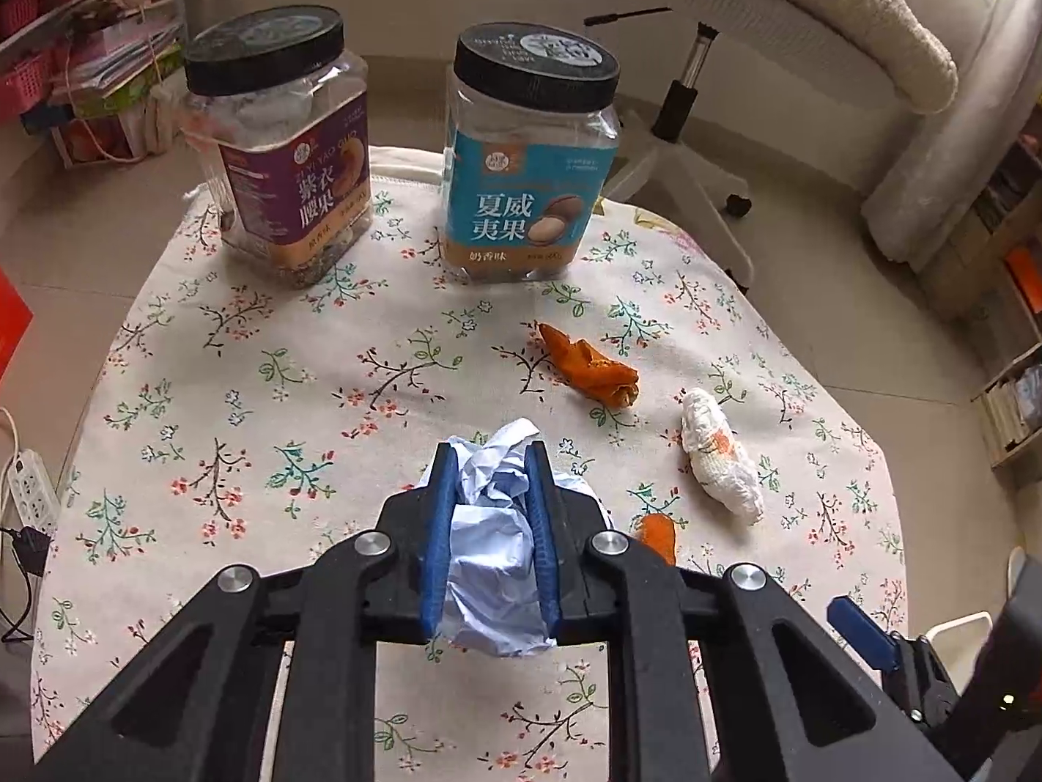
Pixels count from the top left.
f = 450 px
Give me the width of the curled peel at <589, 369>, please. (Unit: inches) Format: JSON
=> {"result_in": 1.1}
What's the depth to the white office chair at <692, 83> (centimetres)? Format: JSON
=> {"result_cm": 62.5}
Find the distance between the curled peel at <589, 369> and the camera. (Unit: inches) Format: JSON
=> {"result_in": 10.4}
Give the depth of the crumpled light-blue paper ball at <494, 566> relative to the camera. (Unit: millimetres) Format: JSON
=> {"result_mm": 90}
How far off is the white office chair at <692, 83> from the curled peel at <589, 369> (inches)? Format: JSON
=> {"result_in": 25.9}
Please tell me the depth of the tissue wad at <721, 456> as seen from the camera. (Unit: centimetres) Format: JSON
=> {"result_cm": 23.7}
